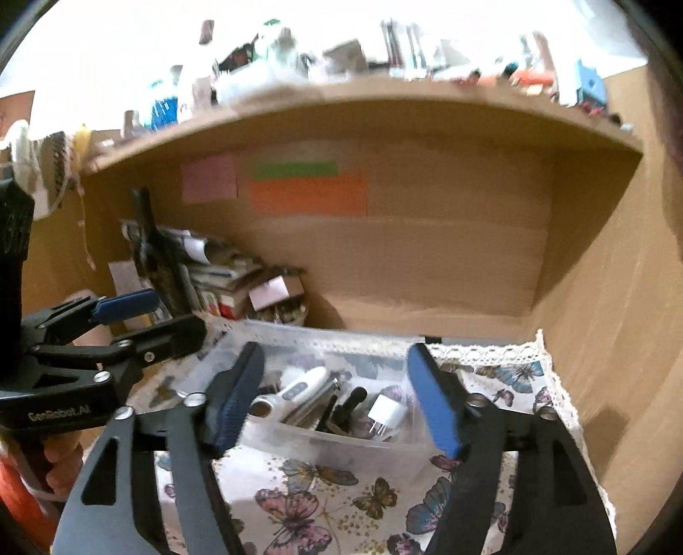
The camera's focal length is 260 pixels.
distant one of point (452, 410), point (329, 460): Point (329, 460)
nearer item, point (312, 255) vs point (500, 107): Point (500, 107)
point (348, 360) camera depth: 38.9 centimeters
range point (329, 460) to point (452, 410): 21.2 centimeters
